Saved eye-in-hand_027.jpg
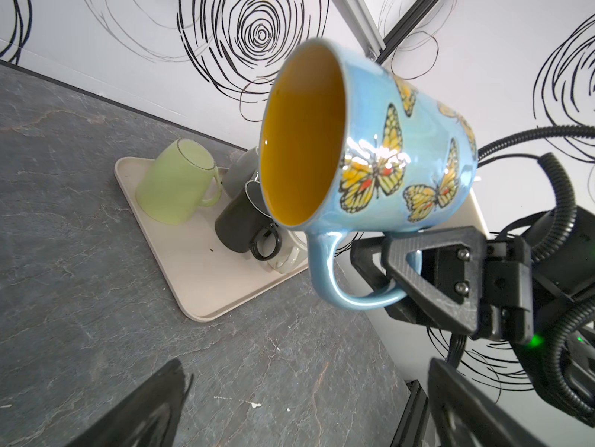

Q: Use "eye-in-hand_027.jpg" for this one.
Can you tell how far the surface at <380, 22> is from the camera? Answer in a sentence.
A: I'd say 25.7 in.
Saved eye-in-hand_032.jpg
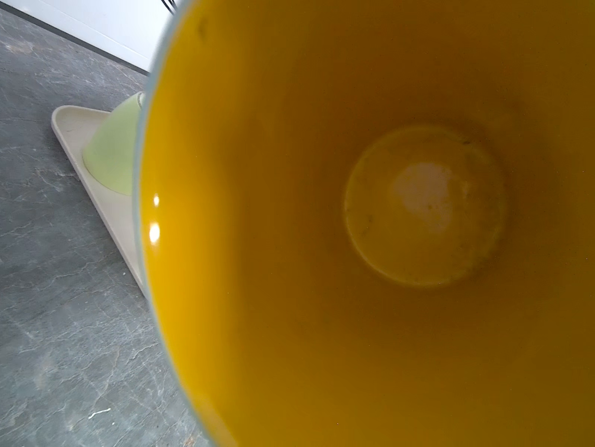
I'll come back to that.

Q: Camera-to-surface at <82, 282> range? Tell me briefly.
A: 10.1 in from the camera.
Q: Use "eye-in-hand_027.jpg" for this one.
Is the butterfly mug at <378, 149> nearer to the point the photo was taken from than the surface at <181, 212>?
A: yes
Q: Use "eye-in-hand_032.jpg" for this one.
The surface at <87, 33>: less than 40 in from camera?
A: yes
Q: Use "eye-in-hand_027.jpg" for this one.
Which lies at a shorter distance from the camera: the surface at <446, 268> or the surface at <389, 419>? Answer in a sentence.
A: That's the surface at <446, 268>.
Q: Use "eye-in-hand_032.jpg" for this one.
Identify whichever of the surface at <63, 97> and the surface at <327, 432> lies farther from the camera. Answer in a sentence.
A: The surface at <63, 97>, it's more distant.
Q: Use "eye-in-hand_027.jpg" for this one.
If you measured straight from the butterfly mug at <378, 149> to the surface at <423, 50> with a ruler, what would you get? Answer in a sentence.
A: I get 29.4 in.
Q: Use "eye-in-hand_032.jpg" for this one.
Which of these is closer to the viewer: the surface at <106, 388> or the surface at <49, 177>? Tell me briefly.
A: The surface at <106, 388>.
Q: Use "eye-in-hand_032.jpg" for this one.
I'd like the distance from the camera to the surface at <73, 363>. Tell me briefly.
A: Close to 8.9 in.
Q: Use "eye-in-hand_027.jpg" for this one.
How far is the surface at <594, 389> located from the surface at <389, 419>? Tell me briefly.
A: About 15.2 in apart.
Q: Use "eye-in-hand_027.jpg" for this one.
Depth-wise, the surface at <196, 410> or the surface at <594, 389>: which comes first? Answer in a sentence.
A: The surface at <594, 389> is in front.
